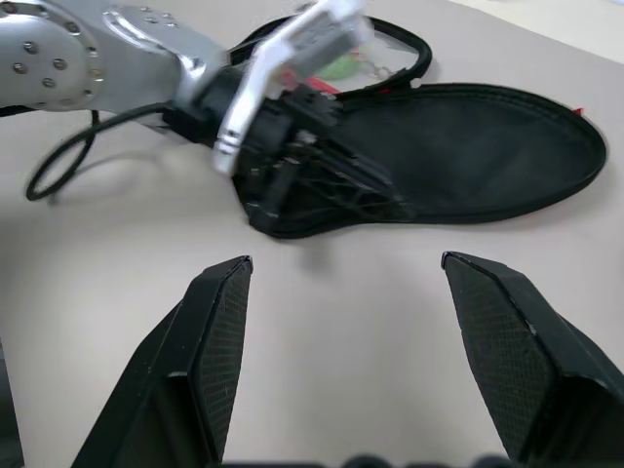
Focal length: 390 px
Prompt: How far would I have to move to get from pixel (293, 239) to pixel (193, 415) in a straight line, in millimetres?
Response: Around 192 millimetres, point to point.

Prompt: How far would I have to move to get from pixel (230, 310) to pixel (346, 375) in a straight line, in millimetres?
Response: Around 127 millimetres, point to point.

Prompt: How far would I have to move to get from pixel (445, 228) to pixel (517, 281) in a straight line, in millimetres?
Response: Around 193 millimetres, point to point.

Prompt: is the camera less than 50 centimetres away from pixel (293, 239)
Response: Yep.

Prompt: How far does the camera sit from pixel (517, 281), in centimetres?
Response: Close to 7.7 centimetres.

